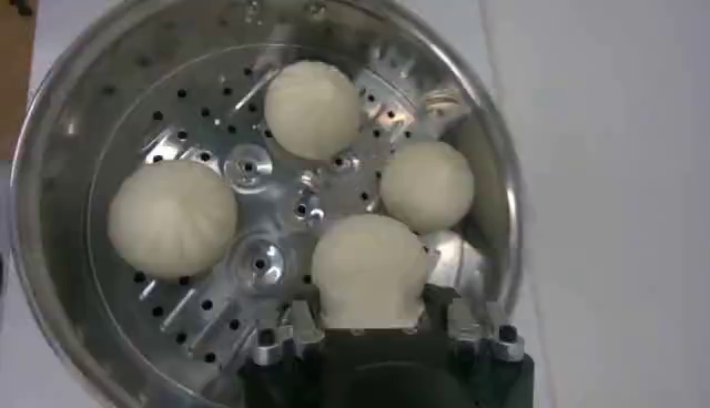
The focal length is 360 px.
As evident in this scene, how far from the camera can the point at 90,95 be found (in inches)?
8.26

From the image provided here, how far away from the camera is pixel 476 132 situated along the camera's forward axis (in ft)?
0.91

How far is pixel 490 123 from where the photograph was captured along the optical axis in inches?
10.32

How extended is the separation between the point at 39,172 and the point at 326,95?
165 millimetres

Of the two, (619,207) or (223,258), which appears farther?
(619,207)

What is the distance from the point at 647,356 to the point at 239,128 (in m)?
0.60

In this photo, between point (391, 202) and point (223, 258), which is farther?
point (391, 202)

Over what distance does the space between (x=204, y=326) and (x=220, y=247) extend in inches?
2.22

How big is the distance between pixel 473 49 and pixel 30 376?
0.67 m

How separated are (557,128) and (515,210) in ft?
0.96

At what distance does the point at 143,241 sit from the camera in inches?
7.97

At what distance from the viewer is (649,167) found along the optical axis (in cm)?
48.5

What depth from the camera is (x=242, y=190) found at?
265 mm

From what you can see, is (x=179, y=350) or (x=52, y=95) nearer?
(x=52, y=95)

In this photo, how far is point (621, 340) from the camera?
0.49m

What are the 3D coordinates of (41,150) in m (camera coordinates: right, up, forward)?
(-0.158, 0.029, 0.178)

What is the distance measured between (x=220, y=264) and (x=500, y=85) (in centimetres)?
50.4

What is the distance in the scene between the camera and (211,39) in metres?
0.27

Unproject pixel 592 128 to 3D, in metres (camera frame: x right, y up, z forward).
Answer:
(0.313, 0.108, 0.476)

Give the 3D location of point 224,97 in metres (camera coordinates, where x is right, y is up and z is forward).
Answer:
(-0.103, 0.087, 0.279)

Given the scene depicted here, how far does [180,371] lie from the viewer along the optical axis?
22.3 centimetres

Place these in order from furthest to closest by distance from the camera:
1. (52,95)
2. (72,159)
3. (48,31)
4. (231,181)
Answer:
1. (48,31)
2. (231,181)
3. (72,159)
4. (52,95)

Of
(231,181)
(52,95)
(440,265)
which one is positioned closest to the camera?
(52,95)
